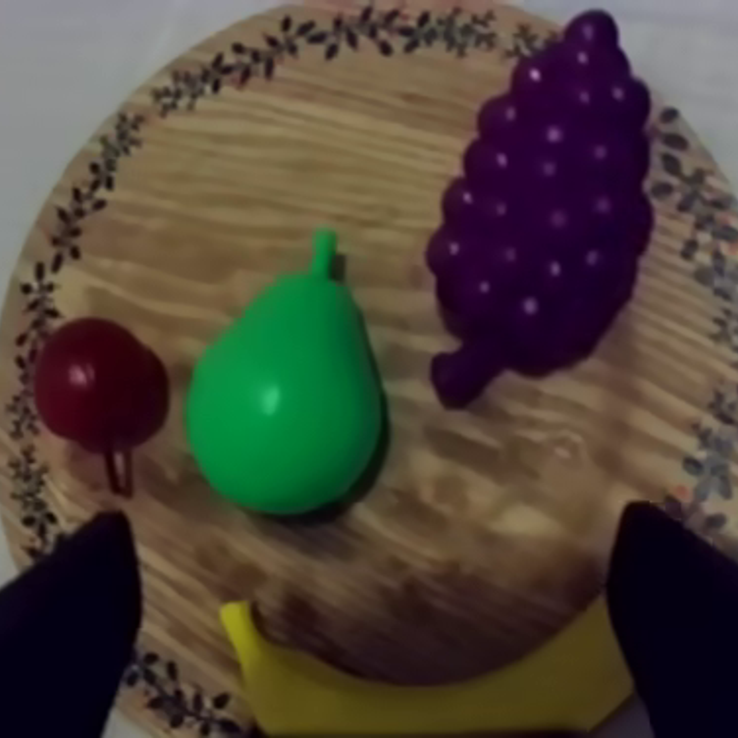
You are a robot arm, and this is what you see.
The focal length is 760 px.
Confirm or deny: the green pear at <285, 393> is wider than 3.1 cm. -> Yes
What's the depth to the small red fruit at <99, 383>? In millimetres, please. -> 275 mm
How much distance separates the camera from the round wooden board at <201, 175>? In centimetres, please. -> 32.7 cm
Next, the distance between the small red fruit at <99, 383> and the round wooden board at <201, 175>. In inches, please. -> 4.3 in
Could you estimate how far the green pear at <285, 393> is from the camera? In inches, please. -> 9.3 in
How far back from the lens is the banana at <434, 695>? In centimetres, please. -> 22.4 cm
